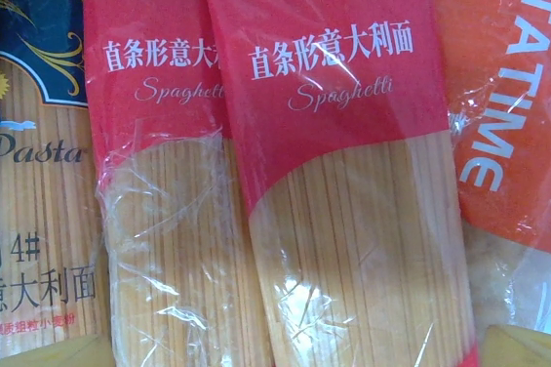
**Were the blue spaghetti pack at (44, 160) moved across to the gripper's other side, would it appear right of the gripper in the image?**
yes

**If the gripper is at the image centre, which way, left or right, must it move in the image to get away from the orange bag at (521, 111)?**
left

